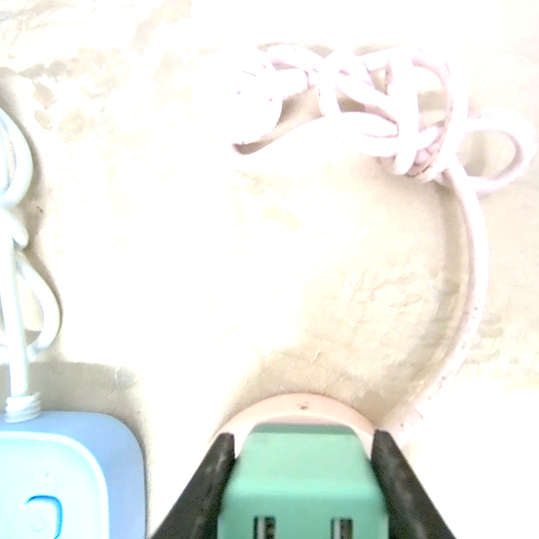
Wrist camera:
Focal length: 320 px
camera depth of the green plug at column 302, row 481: 0.073 m
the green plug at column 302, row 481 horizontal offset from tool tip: 0.001 m right
